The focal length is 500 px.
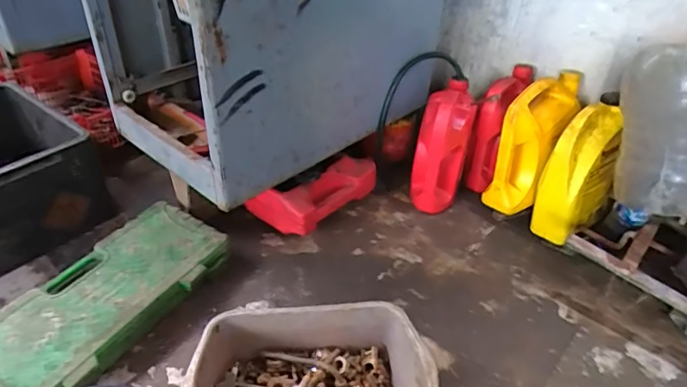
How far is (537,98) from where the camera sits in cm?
100.4

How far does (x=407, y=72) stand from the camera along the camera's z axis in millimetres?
1045

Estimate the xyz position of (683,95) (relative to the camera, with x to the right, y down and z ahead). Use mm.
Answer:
(524, -151, 766)

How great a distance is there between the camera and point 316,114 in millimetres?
929

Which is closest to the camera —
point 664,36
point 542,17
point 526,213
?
point 664,36

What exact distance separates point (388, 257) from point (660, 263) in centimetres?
54.3

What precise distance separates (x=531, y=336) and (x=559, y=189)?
30.5 centimetres

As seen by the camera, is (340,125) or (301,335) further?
(340,125)

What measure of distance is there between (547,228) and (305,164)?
536mm

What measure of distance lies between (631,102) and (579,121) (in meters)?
0.124

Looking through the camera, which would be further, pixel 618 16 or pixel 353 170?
pixel 353 170

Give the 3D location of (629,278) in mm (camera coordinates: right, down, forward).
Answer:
(503, 149, 873)

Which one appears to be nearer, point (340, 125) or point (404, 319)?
point (404, 319)

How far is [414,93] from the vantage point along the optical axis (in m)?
1.098

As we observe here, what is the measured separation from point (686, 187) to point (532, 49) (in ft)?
1.445

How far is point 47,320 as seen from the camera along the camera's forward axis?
78.5 cm

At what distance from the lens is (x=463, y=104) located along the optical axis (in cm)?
103.2

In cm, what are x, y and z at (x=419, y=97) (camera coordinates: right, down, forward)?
(17.3, -21.8, 112.2)

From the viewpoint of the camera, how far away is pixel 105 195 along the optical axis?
1053mm

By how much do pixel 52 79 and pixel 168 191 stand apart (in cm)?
43.7

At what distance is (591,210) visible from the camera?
1061mm

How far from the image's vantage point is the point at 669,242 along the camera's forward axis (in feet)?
3.299

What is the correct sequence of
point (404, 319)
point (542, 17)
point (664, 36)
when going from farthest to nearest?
point (542, 17), point (664, 36), point (404, 319)
